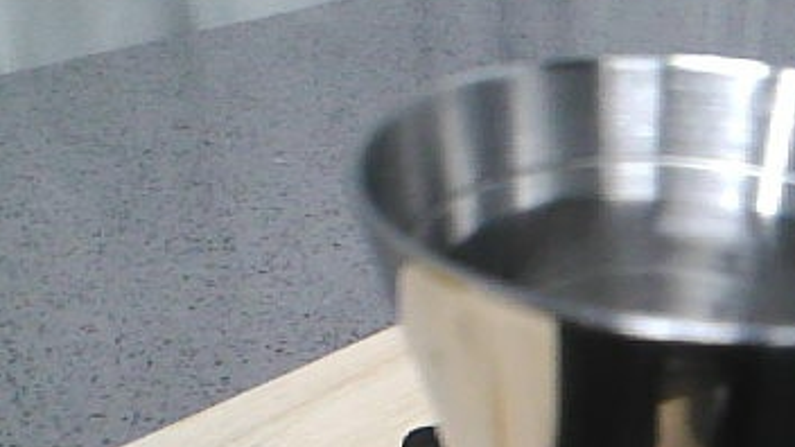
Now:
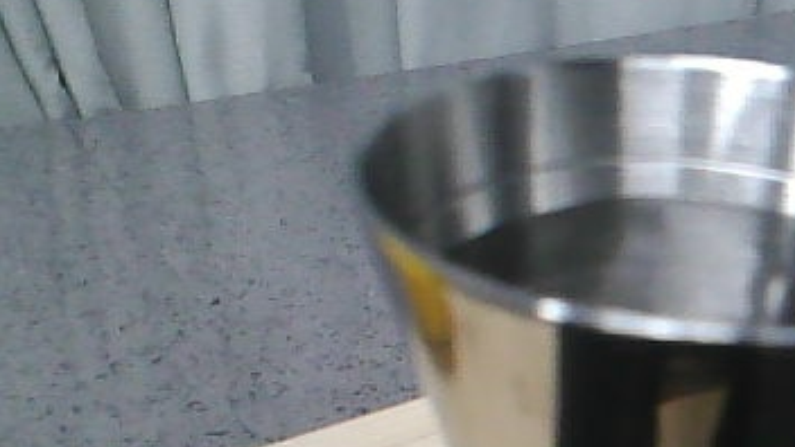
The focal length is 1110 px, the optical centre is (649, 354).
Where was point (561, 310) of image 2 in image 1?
moved
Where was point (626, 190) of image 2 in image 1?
moved
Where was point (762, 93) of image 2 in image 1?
moved
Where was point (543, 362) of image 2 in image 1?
moved
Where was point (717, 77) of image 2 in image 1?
moved
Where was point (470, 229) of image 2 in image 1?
moved
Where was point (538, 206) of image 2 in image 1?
moved
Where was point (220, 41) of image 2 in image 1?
out of view
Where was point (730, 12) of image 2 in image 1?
out of view
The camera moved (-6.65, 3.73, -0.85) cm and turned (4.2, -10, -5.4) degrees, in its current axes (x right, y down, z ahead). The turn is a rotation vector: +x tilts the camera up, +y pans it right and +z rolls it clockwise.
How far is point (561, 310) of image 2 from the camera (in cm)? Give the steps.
In image 1: it moved, so can't triangulate
Depth ≈ 6.0 cm
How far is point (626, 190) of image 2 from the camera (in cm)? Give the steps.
In image 1: it moved, so can't triangulate
Depth ≈ 10.1 cm
